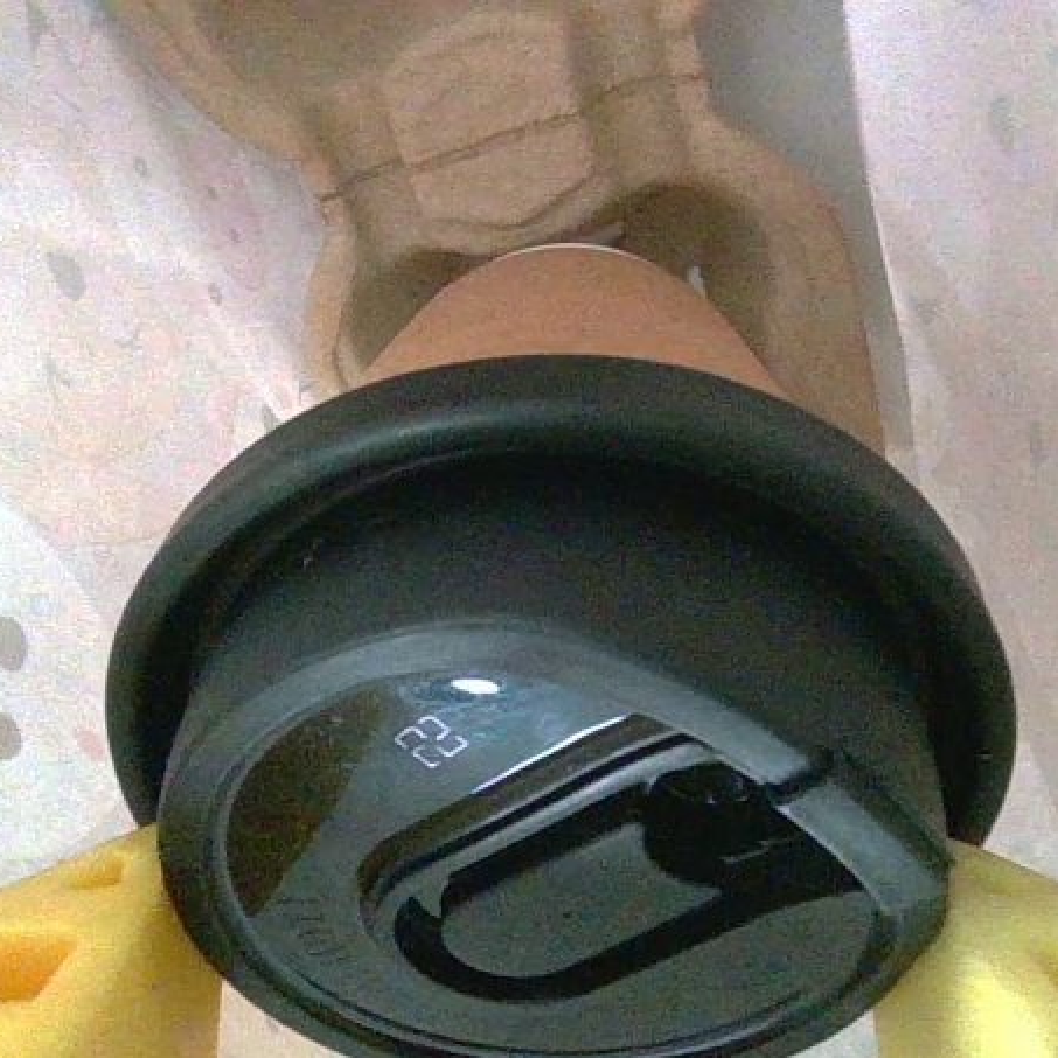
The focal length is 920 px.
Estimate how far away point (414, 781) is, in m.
0.076
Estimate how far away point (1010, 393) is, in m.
0.209
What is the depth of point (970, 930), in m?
0.074
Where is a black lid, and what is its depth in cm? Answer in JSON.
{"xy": [561, 694], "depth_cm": 7.1}
